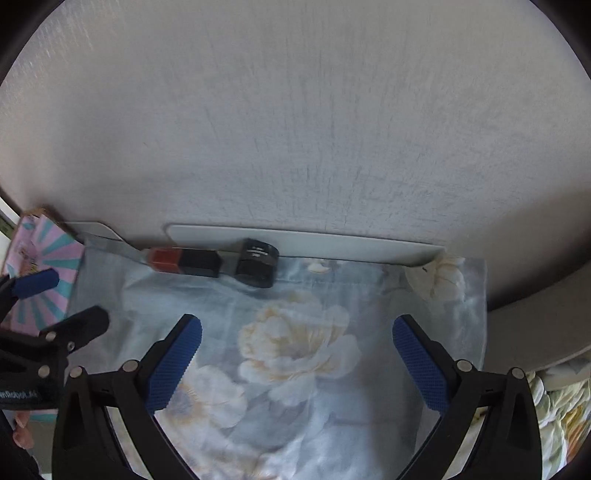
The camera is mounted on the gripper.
I need to know: is the point at (411, 367) nearer the camera than the block seen at (183, 260) is? Yes or no? -> Yes.
I'd like the distance from the camera to the point at (421, 364). Round it. Write numbers in words. -> Seven centimetres.
Is the point at (422, 373) or is the point at (241, 354) the farther one from the camera? -> The point at (241, 354).
Compute the depth of the point at (417, 377) in camera coordinates. Round it. Write numbers in words. -> Seven centimetres.
